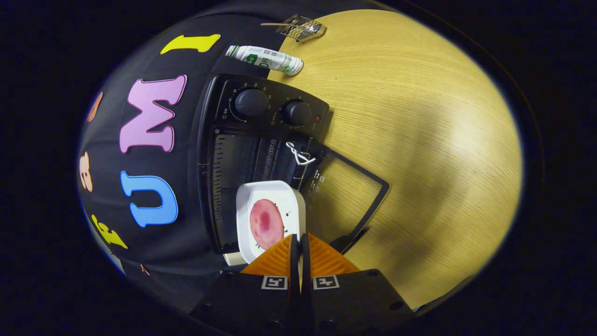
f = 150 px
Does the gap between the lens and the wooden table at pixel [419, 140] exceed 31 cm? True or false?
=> False
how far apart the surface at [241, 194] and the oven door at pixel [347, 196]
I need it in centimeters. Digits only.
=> 17
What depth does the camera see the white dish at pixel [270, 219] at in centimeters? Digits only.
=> 19
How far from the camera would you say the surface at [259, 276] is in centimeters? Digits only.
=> 6
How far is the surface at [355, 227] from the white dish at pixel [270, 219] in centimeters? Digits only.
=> 13
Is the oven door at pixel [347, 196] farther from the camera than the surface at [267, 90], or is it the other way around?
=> oven door at pixel [347, 196]
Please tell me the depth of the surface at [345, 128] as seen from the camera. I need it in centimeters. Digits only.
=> 23
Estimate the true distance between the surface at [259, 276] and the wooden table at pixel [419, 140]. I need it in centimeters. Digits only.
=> 22
